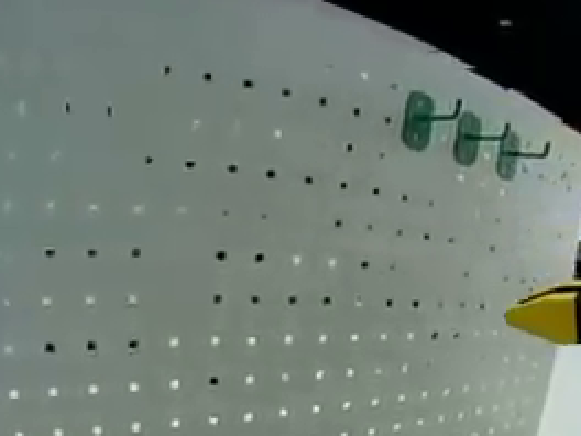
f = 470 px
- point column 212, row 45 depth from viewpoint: 266 millimetres.
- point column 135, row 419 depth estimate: 255 millimetres.
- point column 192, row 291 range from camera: 270 millimetres.
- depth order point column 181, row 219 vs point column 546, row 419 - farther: Point column 546, row 419.
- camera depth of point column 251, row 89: 278 millimetres.
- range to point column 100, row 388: 246 millimetres.
